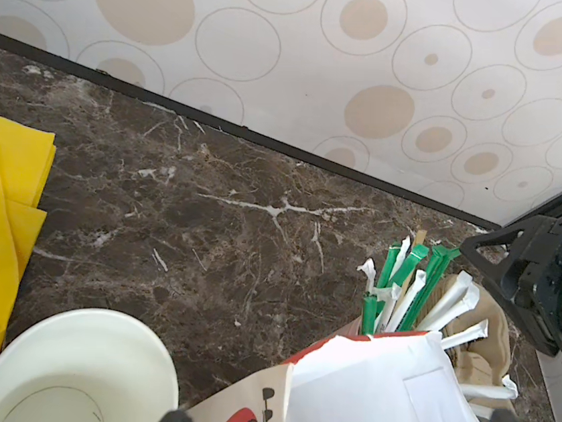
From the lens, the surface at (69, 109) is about 526 mm away.
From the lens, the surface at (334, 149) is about 719 mm away.
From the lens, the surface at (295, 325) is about 540 mm away.
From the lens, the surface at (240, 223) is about 568 mm away.
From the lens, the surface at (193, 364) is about 468 mm away.
